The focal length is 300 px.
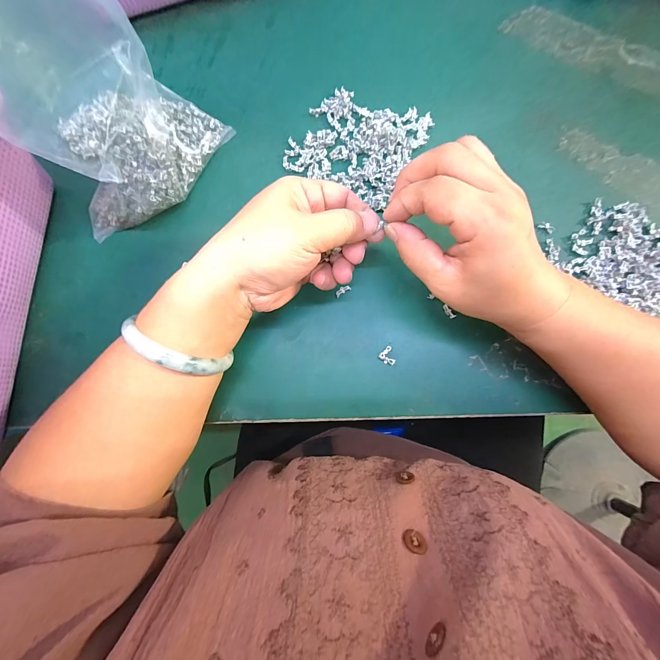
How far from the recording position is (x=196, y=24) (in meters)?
0.295

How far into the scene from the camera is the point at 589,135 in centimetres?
26.7

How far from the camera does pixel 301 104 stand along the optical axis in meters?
0.276

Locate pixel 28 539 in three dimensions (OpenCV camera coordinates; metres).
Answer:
(-0.147, 0.102, 0.148)

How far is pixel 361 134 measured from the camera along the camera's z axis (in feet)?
0.863

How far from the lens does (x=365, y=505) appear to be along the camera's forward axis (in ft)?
0.588

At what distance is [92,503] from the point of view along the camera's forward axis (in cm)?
17.7

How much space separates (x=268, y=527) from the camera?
0.558 feet

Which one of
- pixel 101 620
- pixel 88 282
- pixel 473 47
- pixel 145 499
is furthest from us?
pixel 473 47

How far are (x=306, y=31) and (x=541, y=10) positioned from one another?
0.724 ft

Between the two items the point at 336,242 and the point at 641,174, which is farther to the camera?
the point at 641,174

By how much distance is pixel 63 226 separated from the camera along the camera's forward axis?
0.863ft

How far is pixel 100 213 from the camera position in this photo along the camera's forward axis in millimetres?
252

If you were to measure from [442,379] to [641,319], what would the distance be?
124 mm

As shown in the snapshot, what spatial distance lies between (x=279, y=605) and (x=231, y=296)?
0.153 metres

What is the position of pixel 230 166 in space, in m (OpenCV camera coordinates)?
(-0.088, -0.146, 0.272)

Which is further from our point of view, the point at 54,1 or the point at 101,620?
the point at 54,1

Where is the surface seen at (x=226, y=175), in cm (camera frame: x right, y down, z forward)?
(-9.2, -13.7, 27.0)

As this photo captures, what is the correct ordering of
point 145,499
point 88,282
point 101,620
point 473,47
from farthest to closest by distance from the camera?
point 473,47, point 88,282, point 145,499, point 101,620

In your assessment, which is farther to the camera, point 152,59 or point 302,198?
point 152,59

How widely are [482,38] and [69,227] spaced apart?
40.9 cm

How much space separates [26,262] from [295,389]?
9.20 inches

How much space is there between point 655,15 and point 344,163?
1.060 ft
